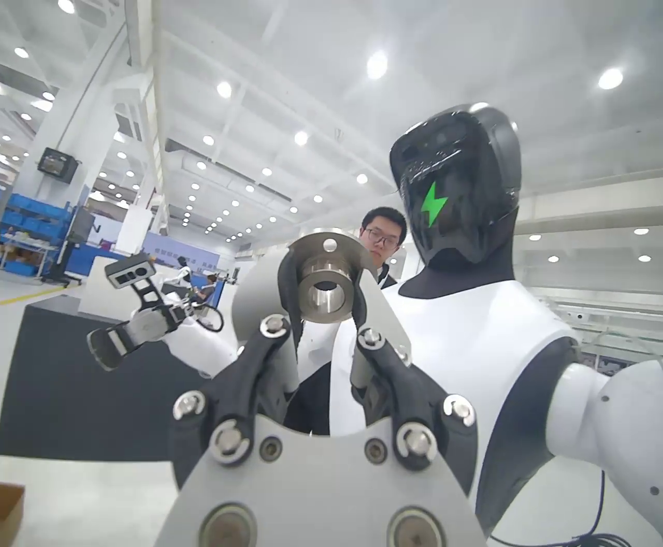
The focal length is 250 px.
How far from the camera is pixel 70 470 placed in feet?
1.501

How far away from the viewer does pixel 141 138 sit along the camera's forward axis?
5.185 m

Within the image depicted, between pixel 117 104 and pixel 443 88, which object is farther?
pixel 117 104

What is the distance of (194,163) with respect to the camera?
6596mm

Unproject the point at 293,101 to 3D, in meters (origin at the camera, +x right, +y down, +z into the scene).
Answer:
(-0.500, -2.973, 4.086)

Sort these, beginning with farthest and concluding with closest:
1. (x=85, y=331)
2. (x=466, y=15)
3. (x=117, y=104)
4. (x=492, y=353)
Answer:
(x=117, y=104)
(x=466, y=15)
(x=85, y=331)
(x=492, y=353)

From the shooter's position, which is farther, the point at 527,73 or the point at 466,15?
the point at 527,73

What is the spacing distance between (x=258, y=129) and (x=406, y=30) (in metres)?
3.309

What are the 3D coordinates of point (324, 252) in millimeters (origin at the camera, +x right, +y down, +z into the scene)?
(1, -12, 126)

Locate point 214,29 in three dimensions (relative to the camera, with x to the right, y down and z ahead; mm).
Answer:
(-1554, -3533, 3262)

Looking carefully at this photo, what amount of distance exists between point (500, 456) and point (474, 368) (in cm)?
8.3

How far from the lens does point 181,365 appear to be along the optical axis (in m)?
1.106

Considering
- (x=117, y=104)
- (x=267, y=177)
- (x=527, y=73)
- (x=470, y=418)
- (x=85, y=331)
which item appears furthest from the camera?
(x=267, y=177)

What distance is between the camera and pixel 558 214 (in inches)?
155.27

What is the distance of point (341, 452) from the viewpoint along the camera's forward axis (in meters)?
0.058

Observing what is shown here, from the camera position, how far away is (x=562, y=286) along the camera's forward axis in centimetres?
501.2

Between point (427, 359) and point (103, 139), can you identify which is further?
point (103, 139)

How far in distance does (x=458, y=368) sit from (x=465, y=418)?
0.648 ft

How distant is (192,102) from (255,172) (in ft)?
6.653

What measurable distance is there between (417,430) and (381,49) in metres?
4.213

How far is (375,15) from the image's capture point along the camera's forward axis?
2.643 metres

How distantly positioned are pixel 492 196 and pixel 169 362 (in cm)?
128.5

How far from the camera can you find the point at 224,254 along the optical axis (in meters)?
7.458
